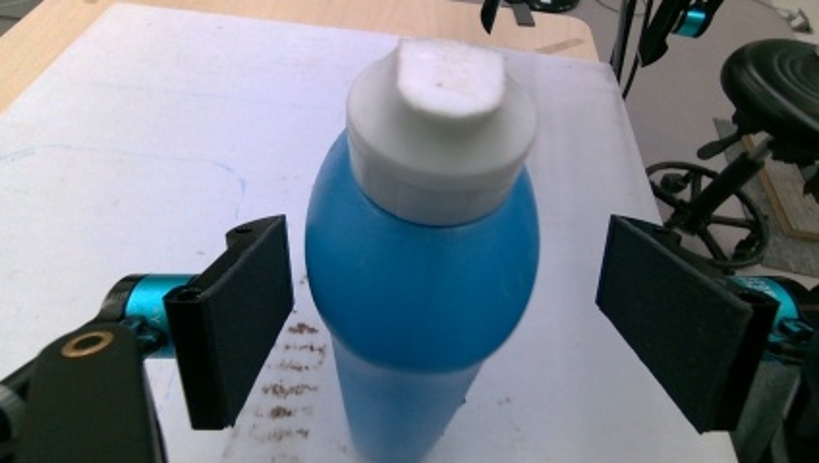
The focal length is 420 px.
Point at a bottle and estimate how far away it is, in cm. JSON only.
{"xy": [422, 240], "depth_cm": 7.5}
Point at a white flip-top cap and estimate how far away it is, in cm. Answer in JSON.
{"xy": [441, 116], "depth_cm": 5.6}
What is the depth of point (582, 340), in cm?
25.0
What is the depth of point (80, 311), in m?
0.237
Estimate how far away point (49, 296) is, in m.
0.241
